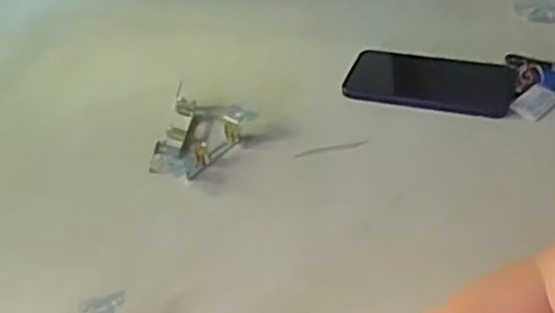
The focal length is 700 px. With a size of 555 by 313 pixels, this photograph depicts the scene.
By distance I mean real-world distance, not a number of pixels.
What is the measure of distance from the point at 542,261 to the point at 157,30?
591mm

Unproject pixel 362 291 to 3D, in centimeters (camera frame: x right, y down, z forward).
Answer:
(7.4, 11.7, 60.8)

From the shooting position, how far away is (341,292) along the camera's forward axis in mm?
604

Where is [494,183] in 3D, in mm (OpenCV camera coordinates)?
(197, 25, 627)

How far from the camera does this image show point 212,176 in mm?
652

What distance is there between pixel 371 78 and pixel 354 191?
5.85 inches

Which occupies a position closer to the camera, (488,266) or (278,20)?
(488,266)

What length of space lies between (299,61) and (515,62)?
0.885 ft

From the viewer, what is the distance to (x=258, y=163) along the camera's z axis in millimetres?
656

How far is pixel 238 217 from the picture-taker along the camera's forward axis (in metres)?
0.624

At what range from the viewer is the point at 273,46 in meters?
0.831

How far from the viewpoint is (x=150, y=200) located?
2.026ft

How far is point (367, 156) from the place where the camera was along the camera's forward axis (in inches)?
25.77

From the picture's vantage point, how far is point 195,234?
606 mm

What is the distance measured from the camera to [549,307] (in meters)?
0.396

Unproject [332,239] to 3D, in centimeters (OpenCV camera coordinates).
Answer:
(4.7, 7.2, 60.8)

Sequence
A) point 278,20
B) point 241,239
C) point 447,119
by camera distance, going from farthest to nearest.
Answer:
point 278,20 → point 447,119 → point 241,239

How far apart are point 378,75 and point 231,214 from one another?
0.221m

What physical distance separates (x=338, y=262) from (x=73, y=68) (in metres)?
0.489

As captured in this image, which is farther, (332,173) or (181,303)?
(332,173)

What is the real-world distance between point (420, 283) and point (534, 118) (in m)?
0.192

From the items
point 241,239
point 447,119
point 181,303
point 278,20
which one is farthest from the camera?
point 278,20
